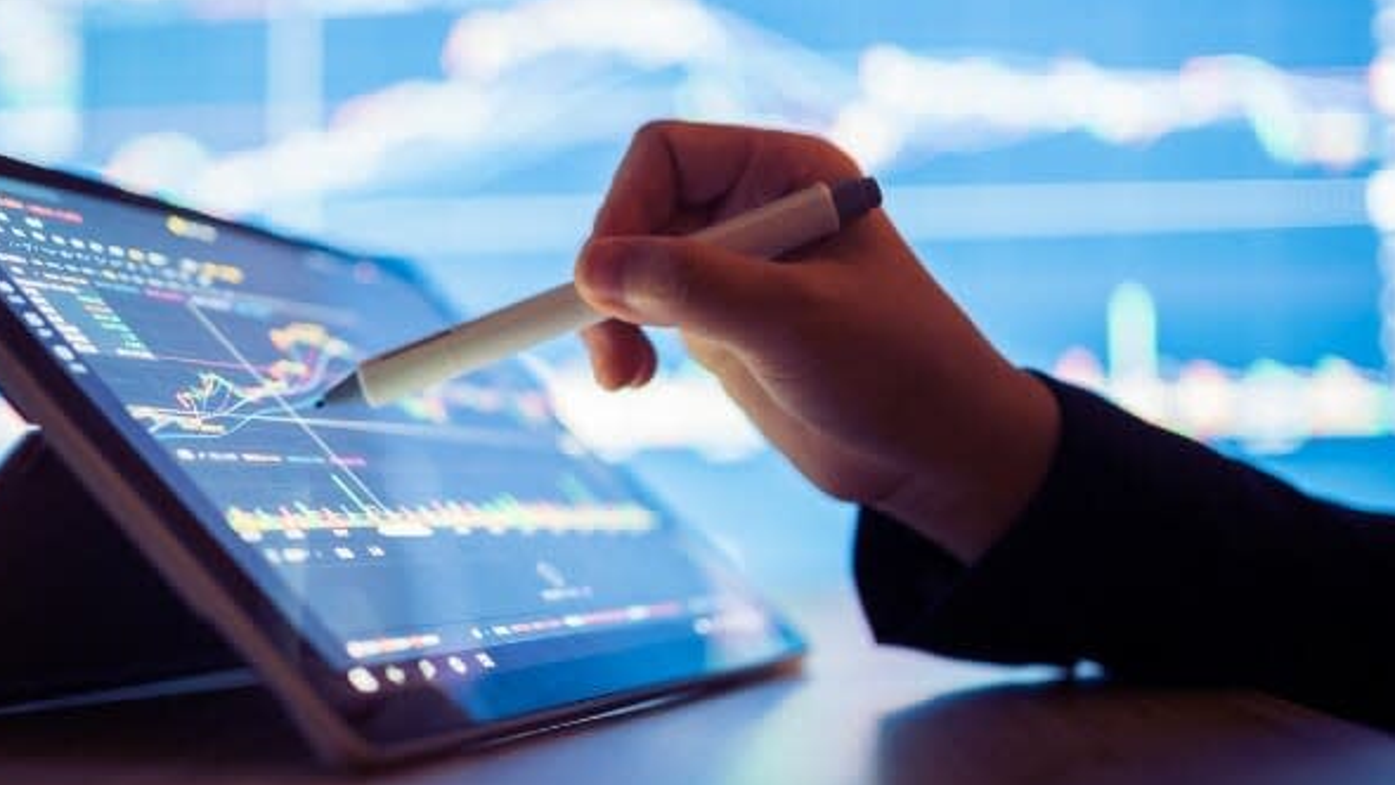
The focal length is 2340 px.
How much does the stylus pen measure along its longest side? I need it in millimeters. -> around 140 mm
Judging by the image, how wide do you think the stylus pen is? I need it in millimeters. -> It's about 9 mm across.
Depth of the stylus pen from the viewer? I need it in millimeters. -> It's roughly 540 mm from the lens.
